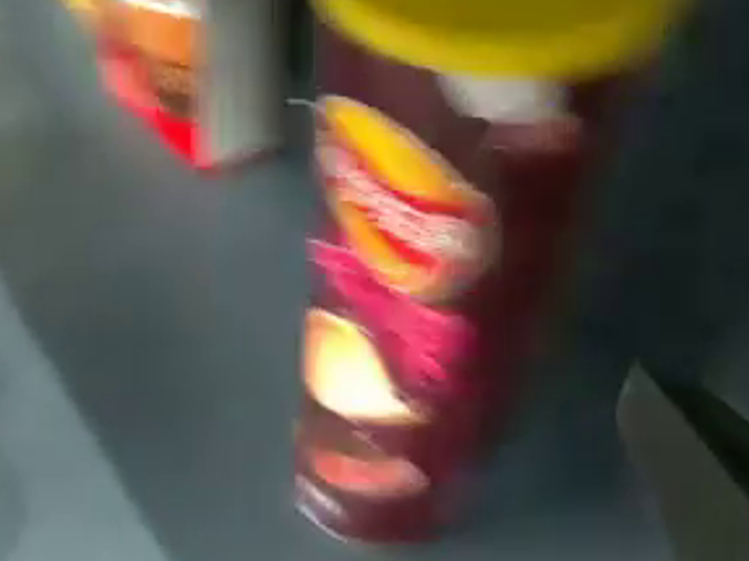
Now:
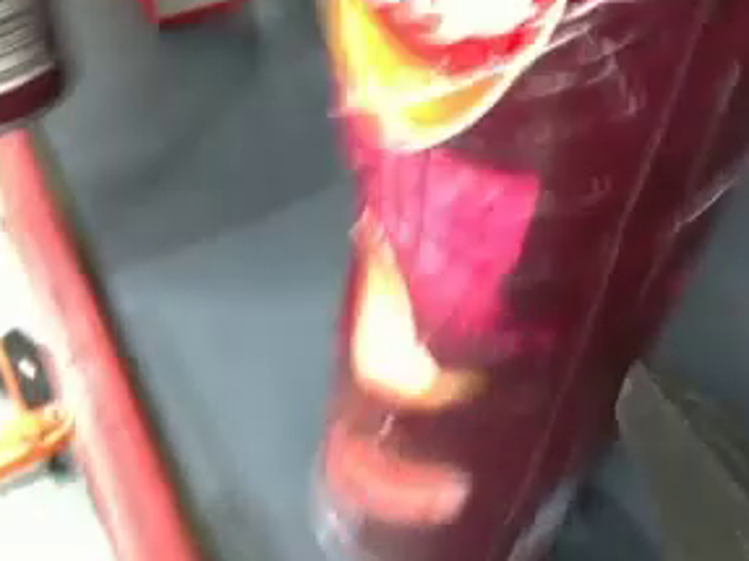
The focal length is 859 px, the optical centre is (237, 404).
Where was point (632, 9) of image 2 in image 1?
moved
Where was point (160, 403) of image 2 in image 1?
out of view
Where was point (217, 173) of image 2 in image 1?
out of view
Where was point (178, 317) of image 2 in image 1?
out of view
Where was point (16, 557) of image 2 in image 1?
out of view
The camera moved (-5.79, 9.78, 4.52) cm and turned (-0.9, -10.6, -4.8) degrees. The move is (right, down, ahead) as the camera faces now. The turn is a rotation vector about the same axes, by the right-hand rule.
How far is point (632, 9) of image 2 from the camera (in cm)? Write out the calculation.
In image 1: it moved, so can't triangulate
Depth by eye ≈ 8.0 cm
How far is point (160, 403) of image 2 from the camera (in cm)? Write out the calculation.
In image 1: out of view, so can't triangulate
Depth by eye ≈ 26.9 cm
